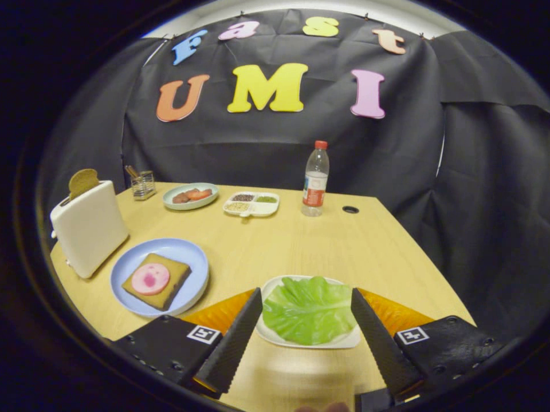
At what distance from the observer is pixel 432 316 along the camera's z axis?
14.6 centimetres

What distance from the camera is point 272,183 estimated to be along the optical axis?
869mm

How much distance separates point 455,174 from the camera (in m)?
0.502

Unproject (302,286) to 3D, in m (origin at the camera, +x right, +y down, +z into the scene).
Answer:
(0.036, 0.139, 0.249)

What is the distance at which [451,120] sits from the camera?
1.472ft

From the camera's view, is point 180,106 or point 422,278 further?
point 180,106

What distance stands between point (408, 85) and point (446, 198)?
679 millimetres

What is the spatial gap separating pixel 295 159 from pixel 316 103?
1.040 feet

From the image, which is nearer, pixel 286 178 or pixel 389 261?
pixel 389 261

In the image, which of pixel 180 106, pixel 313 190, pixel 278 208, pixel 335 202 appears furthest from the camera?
pixel 180 106

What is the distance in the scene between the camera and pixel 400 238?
38.5 cm

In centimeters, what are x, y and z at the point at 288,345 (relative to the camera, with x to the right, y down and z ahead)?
(0.2, 18.8, 15.5)

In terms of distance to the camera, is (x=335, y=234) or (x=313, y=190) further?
(x=313, y=190)

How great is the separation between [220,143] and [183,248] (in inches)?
25.72

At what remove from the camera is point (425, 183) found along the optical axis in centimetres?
68.5

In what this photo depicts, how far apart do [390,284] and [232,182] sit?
0.812m

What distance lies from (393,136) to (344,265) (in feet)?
2.488

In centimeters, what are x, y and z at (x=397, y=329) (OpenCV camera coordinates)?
(6.1, 7.9, 6.0)

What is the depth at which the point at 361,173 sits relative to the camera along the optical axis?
0.801 metres

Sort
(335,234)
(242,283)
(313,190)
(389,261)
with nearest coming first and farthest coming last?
1. (242,283)
2. (389,261)
3. (335,234)
4. (313,190)

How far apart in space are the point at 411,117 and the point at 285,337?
39.87 inches

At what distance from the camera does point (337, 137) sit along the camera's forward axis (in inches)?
29.19

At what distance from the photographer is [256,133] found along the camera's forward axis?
78.5 cm
